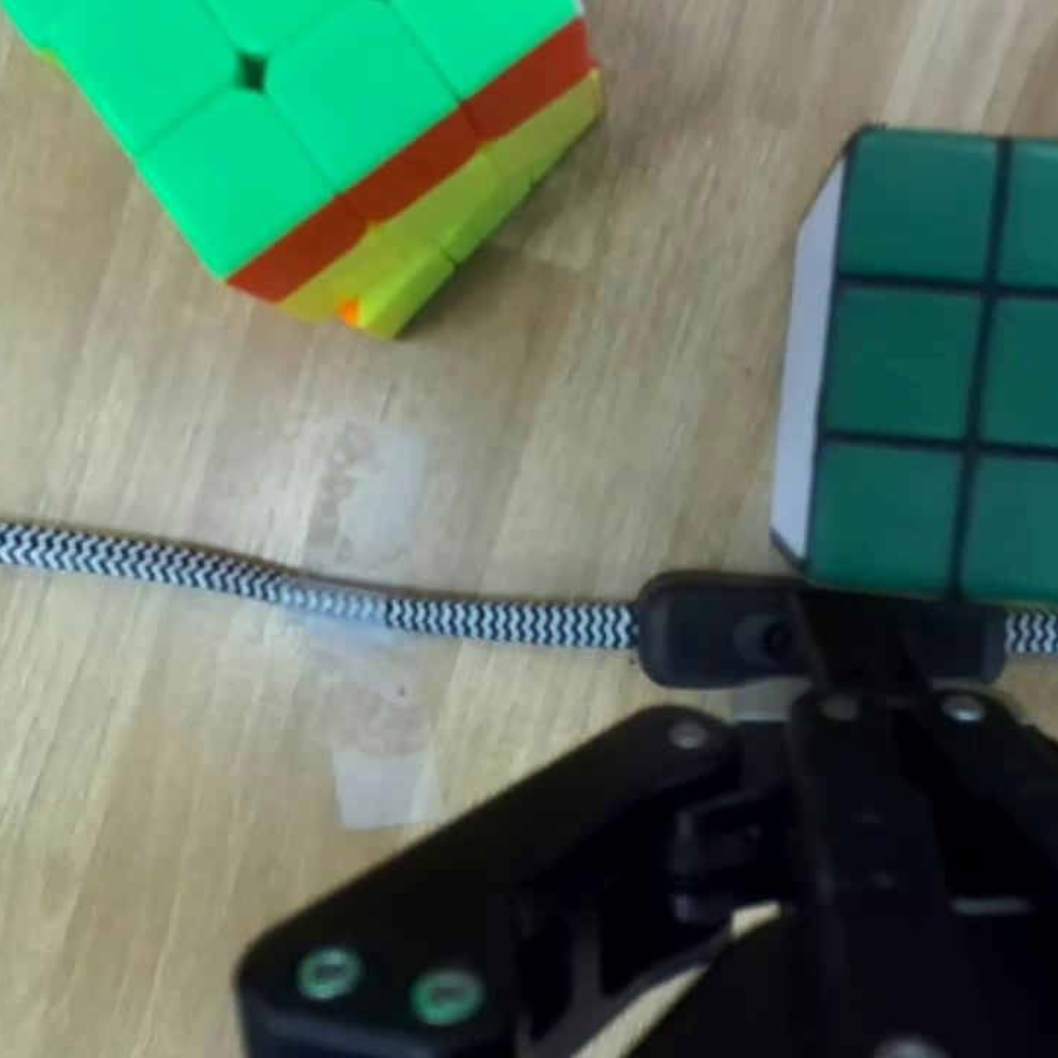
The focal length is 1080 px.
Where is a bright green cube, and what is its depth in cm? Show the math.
Position in the image: (902, 354)
Endpoints: (829, 354), (972, 370)
Span in the image = √((972 - 829)² + (370 - 354)²) = 144 px
True span ≈ 1.7 cm
Depth = focal length · true span / span in the image = 1080 · 1.7 / 144 = 12.8 cm
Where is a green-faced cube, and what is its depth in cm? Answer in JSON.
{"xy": [1039, 372], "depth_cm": 12.5}
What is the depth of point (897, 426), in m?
0.126
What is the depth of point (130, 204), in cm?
18.4
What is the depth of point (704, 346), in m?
0.182
